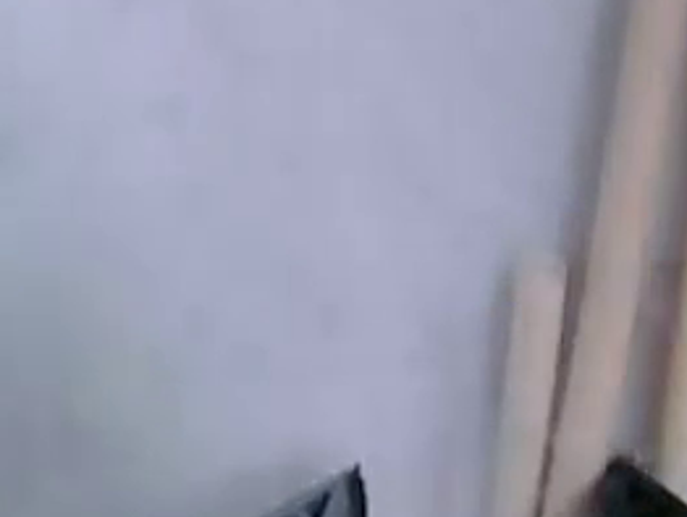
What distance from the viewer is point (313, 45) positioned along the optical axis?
132 mm

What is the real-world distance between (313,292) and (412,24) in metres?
0.032

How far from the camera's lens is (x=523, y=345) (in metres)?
0.127

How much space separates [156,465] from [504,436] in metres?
0.044

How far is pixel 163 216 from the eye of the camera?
14.1cm

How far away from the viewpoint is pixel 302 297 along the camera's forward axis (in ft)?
0.450

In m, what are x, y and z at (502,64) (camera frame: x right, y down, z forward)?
(0.017, -0.021, 0.126)

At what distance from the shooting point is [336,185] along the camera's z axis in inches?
5.27

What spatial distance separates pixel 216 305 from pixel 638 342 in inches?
1.94

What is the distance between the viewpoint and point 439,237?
0.131 m

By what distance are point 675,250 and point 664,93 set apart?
17 millimetres

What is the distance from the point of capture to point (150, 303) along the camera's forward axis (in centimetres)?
14.3

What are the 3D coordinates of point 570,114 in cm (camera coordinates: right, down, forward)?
(2.4, -1.5, 12.5)

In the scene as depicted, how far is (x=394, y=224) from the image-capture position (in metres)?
0.132

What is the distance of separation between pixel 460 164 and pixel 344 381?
0.094 feet

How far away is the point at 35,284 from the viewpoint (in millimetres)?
148

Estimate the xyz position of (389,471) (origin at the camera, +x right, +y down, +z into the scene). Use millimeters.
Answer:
(5, 25, 137)
